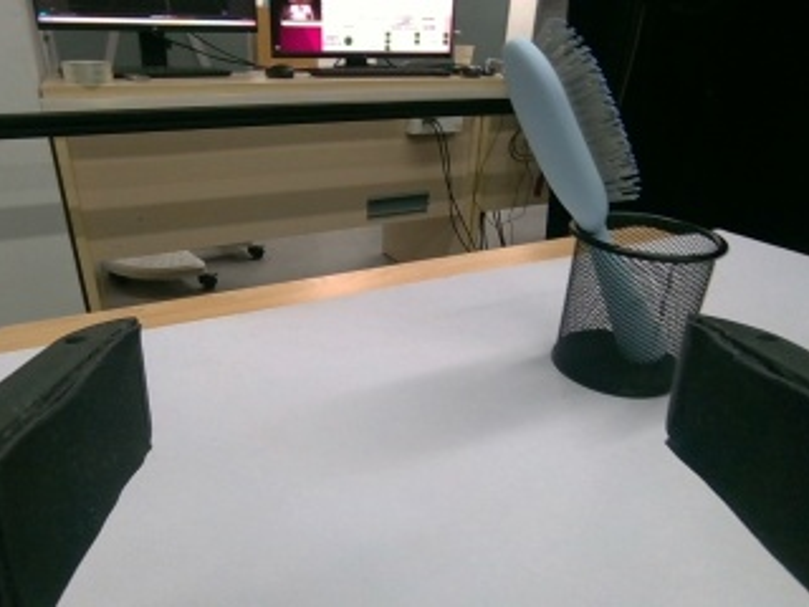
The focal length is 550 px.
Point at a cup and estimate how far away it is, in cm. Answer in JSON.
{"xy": [640, 271], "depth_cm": 31.3}
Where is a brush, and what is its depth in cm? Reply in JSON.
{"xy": [559, 89], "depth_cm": 28.1}
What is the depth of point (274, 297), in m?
0.54
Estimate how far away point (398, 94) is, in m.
1.49
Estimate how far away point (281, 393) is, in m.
0.35
